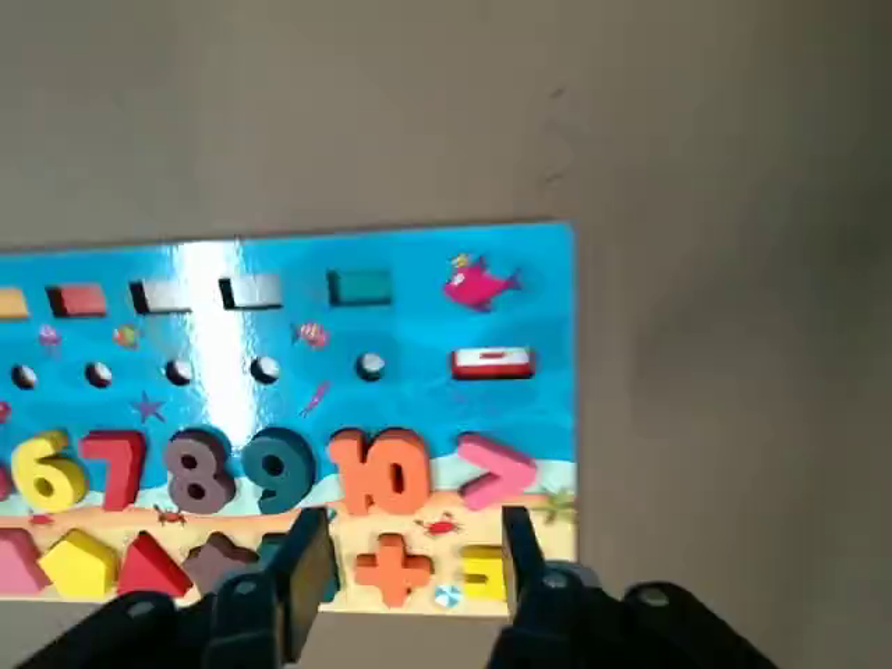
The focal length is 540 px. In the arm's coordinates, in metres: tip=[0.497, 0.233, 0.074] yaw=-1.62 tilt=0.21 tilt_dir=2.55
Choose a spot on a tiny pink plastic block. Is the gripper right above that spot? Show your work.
Tiny pink plastic block: at (25, 574)
Going straight down, the gripper lands at: (446, 421)
Error right in the image ≈ -0.212 m
Error up in the image ≈ -0.093 m
Image right, in the arm's axes = (cos(yaw), sin(yaw)) = (cos(-1.62), sin(-1.62)) = (-0.049, -0.999)
Image up, in the arm's axes = (-sin(yaw), cos(yaw)) = (0.999, -0.049)
Move = error right × image right + error up × image up = -0.212 × (-0.049, -0.999) + (-0.093) × (0.999, -0.049) = (-0.083, 0.216) m
Goal = tip + move = (0.497, 0.233) + (-0.083, 0.216) = (0.414, 0.449) m
Length of the move = √((-0.083)² + 0.216²) = 0.231 m
Lined up (within 0.02 m)? 0.231 ≥ 0.02, so no
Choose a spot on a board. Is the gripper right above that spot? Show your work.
Board: at (202, 390)
Going straight down, the gripper lands at: (446, 421)
Error right in the image ≈ -0.105 m
Error up in the image ≈ 0.010 m
Image right, in the arm's axes = (cos(yaw), sin(yaw)) = (cos(-1.62), sin(-1.62)) = (-0.049, -0.999)
Image up, in the arm's axes = (-sin(yaw), cos(yaw)) = (0.999, -0.049)
Move = error right × image right + error up × image up = -0.105 × (-0.049, -0.999) + 0.010 × (0.999, -0.049) = (0.015, 0.104) m
Goal = tip + move = (0.497, 0.233) + (0.015, 0.104) = (0.512, 0.337) m
Length of the move = √(0.015² + 0.104²) = 0.105 m
Lined up (within 0.02 m)? 0.105 ≥ 0.02, so no
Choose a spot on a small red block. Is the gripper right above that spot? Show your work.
Small red block: at (149, 570)
Going straight down, the gripper lands at: (446, 421)
Error right in the image ≈ -0.143 m
Error up in the image ≈ -0.082 m
Image right, in the arm's axes = (cos(yaw), sin(yaw)) = (cos(-1.62), sin(-1.62)) = (-0.049, -0.999)
Image up, in the arm's axes = (-sin(yaw), cos(yaw)) = (0.999, -0.049)
Move = error right × image right + error up × image up = -0.143 × (-0.049, -0.999) + (-0.082) × (0.999, -0.049) = (-0.075, 0.147) m
Goal = tip + move = (0.497, 0.233) + (-0.075, 0.147) = (0.422, 0.380) m
Length of the move = √((-0.075)² + 0.147²) = 0.165 m
Lined up (within 0.02 m)? 0.165 ≥ 0.02, so no
